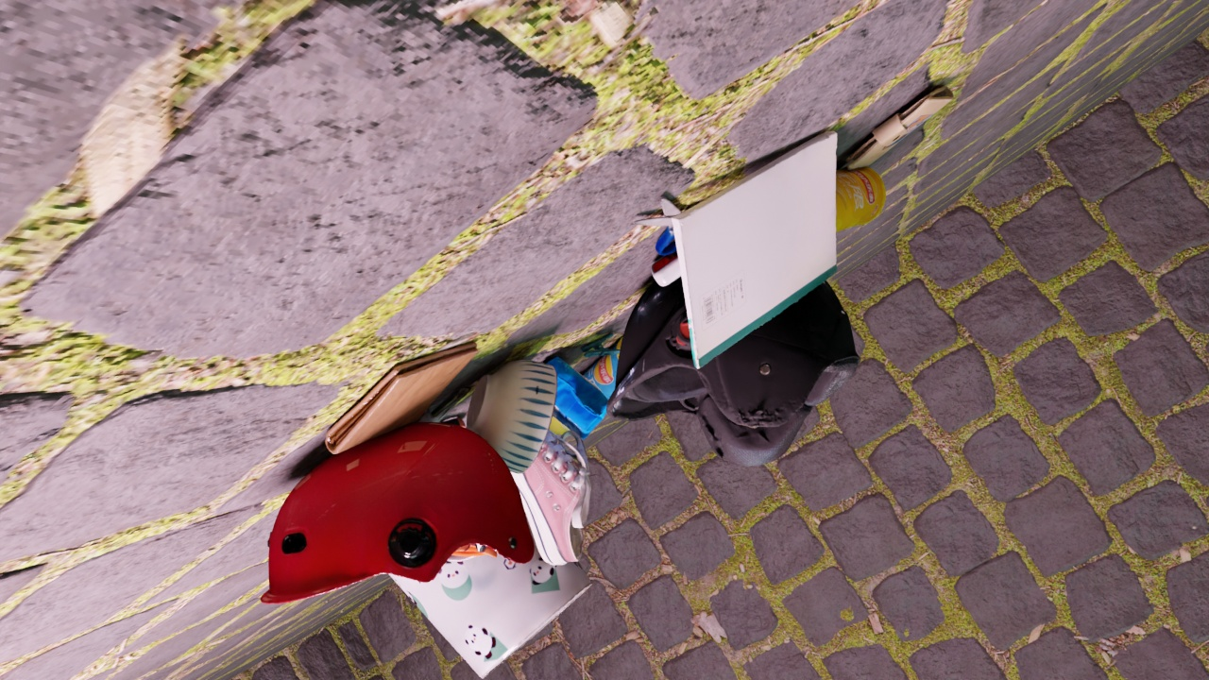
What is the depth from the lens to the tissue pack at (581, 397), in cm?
106.1
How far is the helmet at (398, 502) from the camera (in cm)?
79.4
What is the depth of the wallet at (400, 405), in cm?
72.4
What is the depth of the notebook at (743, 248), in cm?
78.8
